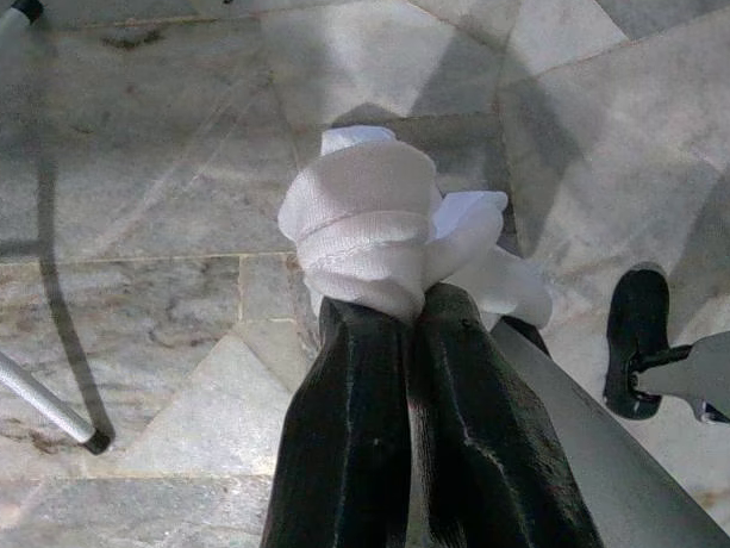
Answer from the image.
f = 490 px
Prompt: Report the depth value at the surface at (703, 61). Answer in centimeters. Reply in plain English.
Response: The depth is 59.9 centimeters.

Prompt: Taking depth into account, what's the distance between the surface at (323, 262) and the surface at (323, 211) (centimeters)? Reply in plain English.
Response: Roughly 1.2 centimeters in a straight line.

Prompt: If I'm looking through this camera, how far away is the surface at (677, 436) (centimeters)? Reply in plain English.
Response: That's 66.5 centimeters.

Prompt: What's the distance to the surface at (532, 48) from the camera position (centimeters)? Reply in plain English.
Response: Roughly 59.9 centimeters.

